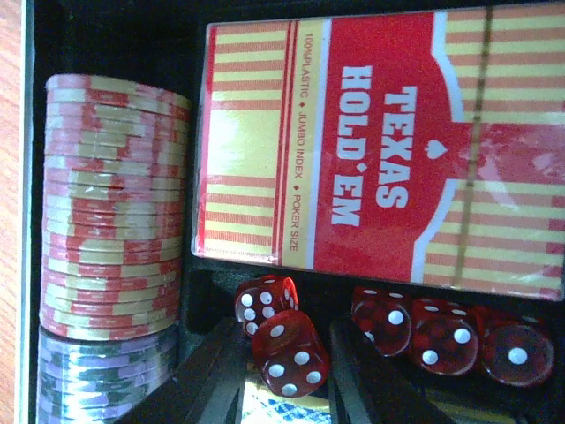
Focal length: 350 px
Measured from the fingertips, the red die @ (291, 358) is 11 mm away.
